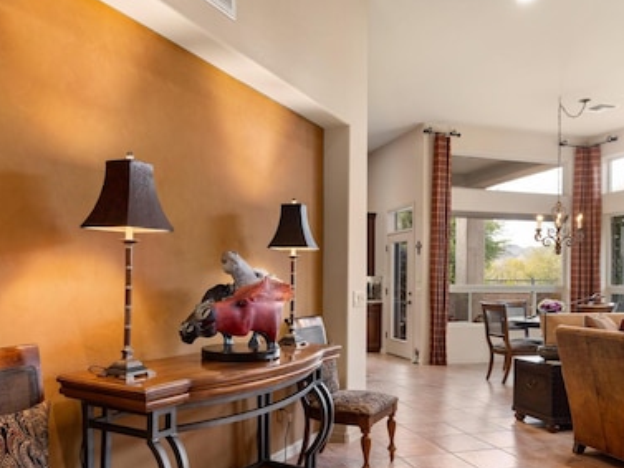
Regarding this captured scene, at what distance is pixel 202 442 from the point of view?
9.69 ft

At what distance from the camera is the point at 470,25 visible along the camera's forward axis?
515cm

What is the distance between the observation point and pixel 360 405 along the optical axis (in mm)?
3397

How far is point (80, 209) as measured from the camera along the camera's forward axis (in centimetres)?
228

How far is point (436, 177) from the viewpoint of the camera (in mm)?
8029

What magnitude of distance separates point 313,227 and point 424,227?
13.5 ft

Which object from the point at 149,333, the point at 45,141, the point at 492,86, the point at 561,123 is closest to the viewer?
the point at 45,141

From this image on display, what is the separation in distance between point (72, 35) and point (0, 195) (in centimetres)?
75

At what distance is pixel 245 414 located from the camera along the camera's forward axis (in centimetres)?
238

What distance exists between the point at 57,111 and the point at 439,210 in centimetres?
642

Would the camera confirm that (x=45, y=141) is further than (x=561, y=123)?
No

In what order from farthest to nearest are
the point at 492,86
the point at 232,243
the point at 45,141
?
1. the point at 492,86
2. the point at 232,243
3. the point at 45,141

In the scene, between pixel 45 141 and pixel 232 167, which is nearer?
pixel 45 141

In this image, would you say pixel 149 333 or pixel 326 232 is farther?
pixel 326 232

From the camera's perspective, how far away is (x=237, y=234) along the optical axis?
333cm

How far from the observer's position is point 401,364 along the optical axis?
314 inches

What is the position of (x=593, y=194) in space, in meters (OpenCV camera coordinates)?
(4.37, -0.59, 8.58)

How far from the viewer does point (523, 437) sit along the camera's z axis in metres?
4.34

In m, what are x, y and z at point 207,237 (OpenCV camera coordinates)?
(-0.59, 0.03, 3.06)

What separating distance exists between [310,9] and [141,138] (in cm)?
174

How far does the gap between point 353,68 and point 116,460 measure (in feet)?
10.9

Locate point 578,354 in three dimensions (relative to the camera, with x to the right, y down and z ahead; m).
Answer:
(1.87, 0.86, 3.80)
